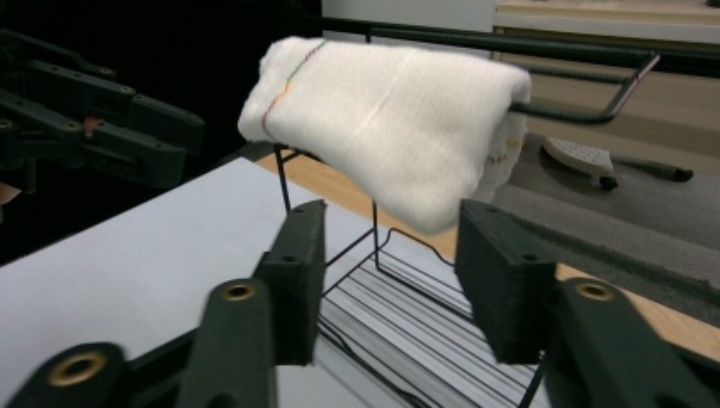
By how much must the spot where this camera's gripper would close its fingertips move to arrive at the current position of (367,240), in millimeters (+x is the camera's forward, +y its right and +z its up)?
(371, 2, -42)

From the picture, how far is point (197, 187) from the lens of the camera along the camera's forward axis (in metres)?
0.616

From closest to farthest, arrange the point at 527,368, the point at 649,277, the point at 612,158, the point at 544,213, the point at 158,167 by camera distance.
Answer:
the point at 158,167, the point at 527,368, the point at 649,277, the point at 544,213, the point at 612,158

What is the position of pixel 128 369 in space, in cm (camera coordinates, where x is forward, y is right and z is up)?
(5.6, -3.5, -2.5)

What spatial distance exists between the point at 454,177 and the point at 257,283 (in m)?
0.093

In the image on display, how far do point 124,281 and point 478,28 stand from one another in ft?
4.221

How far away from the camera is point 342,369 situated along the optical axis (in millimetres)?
339

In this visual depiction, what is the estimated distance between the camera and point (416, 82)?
14.6 centimetres

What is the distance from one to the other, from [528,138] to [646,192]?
0.638 metres

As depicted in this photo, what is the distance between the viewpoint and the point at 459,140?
139mm

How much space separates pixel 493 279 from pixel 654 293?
55.16 inches

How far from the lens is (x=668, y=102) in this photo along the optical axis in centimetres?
106.9

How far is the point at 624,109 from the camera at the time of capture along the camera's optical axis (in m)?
1.149

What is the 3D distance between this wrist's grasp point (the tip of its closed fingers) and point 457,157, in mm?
46

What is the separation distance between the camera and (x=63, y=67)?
210 mm

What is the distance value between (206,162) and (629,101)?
164.0 cm

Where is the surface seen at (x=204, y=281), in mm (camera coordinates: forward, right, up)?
(440, -185, -93)

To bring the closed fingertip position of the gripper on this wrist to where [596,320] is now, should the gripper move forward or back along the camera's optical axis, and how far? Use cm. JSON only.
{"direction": "back", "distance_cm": 5.1}

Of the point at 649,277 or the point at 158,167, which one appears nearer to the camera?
the point at 158,167

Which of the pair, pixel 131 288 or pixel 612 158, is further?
pixel 612 158

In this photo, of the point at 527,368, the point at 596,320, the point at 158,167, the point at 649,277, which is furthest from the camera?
the point at 649,277

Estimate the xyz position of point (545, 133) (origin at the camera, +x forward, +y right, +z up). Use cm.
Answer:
(134.0, 68.0, 25.5)

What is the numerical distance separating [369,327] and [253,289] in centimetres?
32.7

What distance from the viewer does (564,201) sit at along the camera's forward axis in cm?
154.2

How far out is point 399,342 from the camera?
35.9cm

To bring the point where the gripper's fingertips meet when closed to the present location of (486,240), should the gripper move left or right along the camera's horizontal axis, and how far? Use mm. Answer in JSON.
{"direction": "right", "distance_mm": 20}
